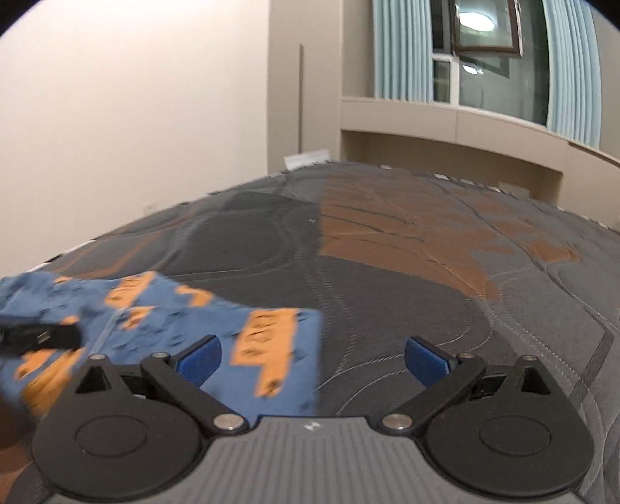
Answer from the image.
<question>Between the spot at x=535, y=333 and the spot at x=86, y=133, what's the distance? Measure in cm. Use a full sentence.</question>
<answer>In the real scene, the spot at x=535, y=333 and the spot at x=86, y=133 are separated by 152.4 cm, point to point.</answer>
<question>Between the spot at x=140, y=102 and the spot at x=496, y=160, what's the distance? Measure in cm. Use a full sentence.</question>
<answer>In the real scene, the spot at x=140, y=102 and the spot at x=496, y=160 are separated by 217.4 cm, point to point.</answer>
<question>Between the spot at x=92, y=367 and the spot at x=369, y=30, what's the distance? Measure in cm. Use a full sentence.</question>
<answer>In the real scene, the spot at x=92, y=367 and the spot at x=369, y=30 are separated by 245.6 cm, point to point.</answer>
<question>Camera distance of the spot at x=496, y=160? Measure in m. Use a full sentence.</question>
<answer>The spot at x=496, y=160 lies at roughly 1.593 m from the camera.</answer>
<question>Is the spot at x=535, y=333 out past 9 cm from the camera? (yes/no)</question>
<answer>yes</answer>
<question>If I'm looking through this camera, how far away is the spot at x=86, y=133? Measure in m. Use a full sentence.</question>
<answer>Along the camera's viewing axis, the spot at x=86, y=133 is 0.851 m out.</answer>
